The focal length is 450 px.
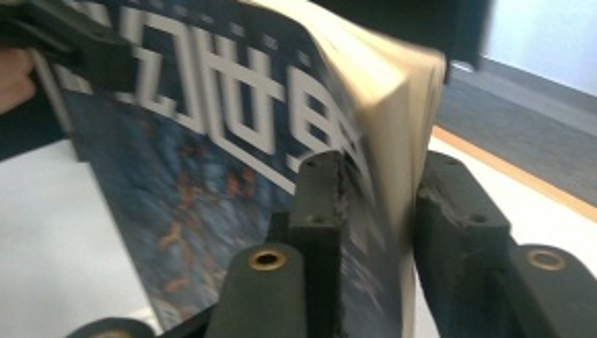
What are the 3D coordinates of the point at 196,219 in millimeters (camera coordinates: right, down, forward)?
(-43, 22, 198)

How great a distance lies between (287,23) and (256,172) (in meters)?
0.062

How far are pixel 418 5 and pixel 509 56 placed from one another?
2.018 feet

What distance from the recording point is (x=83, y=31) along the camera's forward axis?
16.6 centimetres

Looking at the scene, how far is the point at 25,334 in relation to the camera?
1.232 ft

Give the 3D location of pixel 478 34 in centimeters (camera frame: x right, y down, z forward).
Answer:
(77.8, -58.2, 185.4)

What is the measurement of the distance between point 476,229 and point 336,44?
4.5 cm

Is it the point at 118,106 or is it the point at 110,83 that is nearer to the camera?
the point at 110,83

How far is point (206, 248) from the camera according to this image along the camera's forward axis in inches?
8.04

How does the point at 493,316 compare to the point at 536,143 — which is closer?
the point at 493,316

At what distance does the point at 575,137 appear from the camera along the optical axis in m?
1.548

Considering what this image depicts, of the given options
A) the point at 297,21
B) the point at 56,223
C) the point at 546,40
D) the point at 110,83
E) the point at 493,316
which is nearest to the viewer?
the point at 493,316

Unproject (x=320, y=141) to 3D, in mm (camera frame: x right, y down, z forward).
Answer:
(5, -7, 105)

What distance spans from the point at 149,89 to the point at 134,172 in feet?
0.182

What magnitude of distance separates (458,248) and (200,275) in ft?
0.562

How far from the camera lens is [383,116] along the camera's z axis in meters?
0.082

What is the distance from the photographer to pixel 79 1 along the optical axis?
178 mm

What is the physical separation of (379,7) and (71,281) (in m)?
1.477

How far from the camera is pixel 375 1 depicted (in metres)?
1.593

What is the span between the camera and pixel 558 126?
160.3 centimetres

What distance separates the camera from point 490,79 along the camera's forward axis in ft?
6.310

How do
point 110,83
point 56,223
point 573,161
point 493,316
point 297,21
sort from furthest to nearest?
point 573,161 > point 56,223 > point 110,83 > point 297,21 > point 493,316

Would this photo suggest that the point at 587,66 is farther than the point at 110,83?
Yes
